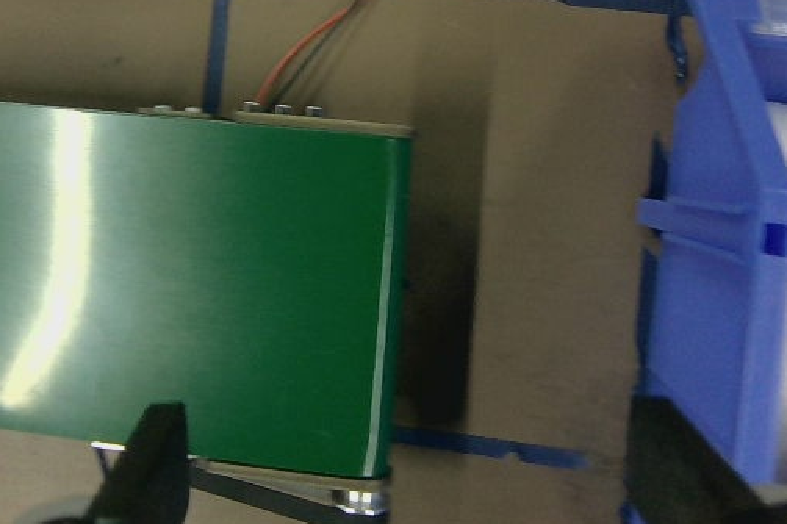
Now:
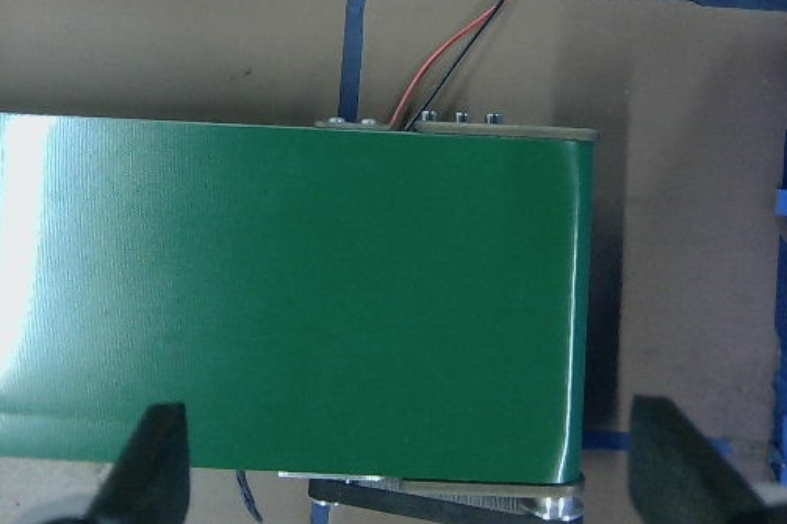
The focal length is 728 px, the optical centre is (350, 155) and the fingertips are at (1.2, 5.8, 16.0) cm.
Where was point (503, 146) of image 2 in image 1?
[316, 139]
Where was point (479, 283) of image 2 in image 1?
[292, 275]
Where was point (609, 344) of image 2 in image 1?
[460, 346]
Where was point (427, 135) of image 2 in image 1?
[245, 125]
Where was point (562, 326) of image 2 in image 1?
[374, 323]
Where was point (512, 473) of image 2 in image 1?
[322, 463]
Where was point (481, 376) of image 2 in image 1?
[293, 366]
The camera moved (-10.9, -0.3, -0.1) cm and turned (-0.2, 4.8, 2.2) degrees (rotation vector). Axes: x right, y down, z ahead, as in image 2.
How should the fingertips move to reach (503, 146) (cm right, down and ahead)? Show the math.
Match in image 1: (316, 139)
Lens distortion: small
Corrected for the turn = (316, 139) rotated by (0.2, -4.8, -2.2) degrees = (254, 139)
Shift in x = 254 - 503 = -249 px
Pixels from centre = 254 - 350 = -96 px
Depth = (focal length × move right - pixels from centre × move ahead) / shift = (728 × (-10.9) - (-96) × (-0.1)) / (-249) = (-7935.2 - 9.6) / (-249) = -7944.8 / (-249) = 31.9 cm
Right of the camera = (x - centre x) × depth / focal length = (503 - 350) × 31.9 / 728 = 6.7 cm
Down from the camera = (y - centre y) × depth / focal length = (146 - 155) × 31.9 / 728 = -0.4 cm
Offset = (right, down, depth) - fingertips = (6.7, -0.4, 31.9) - (1.2, 5.8, 16.0) = (5.5, -6.2, 15.9) cm
Between the fingers? no
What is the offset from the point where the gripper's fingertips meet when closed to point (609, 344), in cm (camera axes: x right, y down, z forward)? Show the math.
Match in image 1: (460, 346)
Lens distortion: small
Corrected for the turn = (460, 346) rotated by (0.2, -4.8, -2.2) degrees = (405, 338)
Shift in x = 405 - 609 = -204 px
Pixels from centre = 405 - 350 = 55 px
Depth = (focal length × move right - pixels from centre × move ahead) / shift = (728 × (-10.9) - 55 × (-0.1)) / (-204) = (-7935.2 - (-5.5)) / (-204) = -7929.7 / (-204) = 38.9 cm
Right of the camera = (x - centre x) × depth / focal length = (609 - 350) × 38.9 / 728 = 13.8 cm
Down from the camera = (y - centre y) × depth / focal length = (344 - 155) × 38.9 / 728 = 10.1 cm
Offset = (right, down, depth) - fingertips = (13.8, 10.1, 38.9) - (1.2, 5.8, 16.0) = (12.6, 4.3, 22.9) cm
Between the fingers? no
